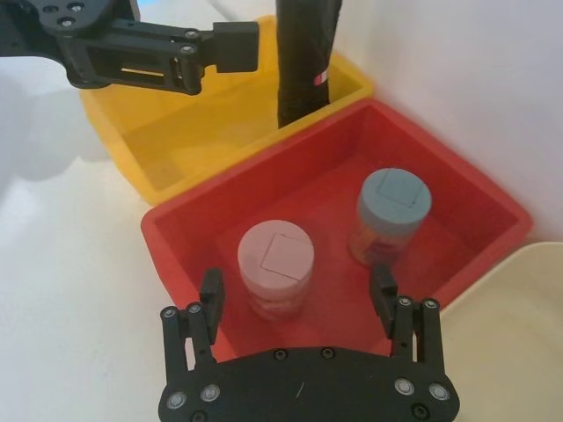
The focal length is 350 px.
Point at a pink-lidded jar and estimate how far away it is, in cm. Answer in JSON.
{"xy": [274, 263], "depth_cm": 21.6}
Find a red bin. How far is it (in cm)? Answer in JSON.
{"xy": [332, 303], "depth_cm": 28.3}
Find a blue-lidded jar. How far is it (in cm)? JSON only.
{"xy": [395, 211], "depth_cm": 23.6}
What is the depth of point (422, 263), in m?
0.30
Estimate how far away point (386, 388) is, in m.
0.10
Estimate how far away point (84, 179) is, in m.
0.35
